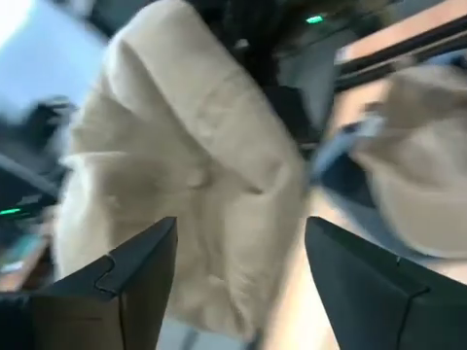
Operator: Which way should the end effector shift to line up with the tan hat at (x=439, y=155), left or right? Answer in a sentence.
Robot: Horizontally, the tan hat at (x=439, y=155) is offset from the gripper to the right.
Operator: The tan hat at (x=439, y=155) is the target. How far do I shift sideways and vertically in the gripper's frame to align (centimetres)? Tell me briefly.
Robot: It's 29.9 cm right and 6.0 cm down.
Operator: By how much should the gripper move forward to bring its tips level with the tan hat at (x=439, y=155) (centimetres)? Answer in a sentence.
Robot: The forward offset of the tan hat at (x=439, y=155) from the gripper's fingertips along the tool axis is 31.6 cm.
